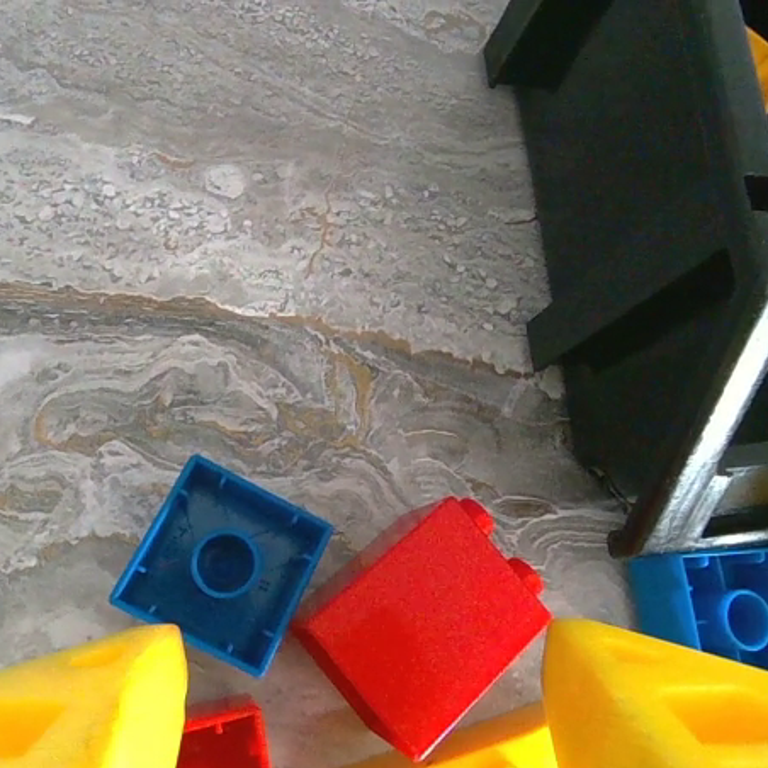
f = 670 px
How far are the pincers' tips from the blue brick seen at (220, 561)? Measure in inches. 2.0 inches
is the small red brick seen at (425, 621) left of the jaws no
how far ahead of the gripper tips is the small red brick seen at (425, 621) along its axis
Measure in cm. 2.7 centimetres
